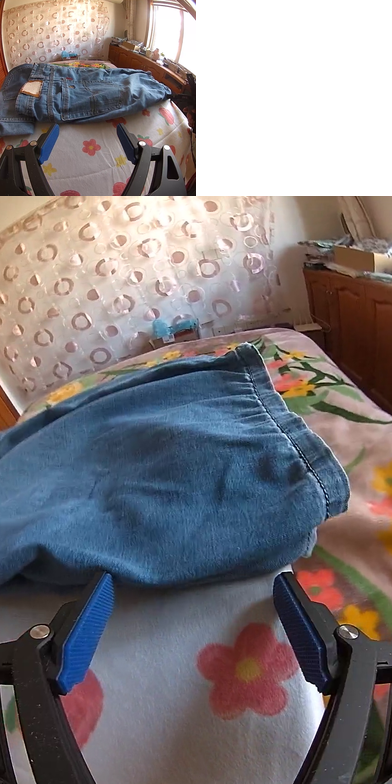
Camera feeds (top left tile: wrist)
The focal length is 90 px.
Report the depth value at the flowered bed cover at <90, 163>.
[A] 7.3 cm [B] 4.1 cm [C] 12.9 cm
C
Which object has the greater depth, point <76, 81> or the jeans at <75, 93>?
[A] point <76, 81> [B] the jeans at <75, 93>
A
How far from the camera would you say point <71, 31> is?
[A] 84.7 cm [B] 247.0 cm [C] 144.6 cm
C
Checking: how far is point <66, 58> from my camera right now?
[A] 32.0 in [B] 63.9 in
B
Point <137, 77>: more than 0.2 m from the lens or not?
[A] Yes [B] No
A
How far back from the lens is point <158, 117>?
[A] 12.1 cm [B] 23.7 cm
B
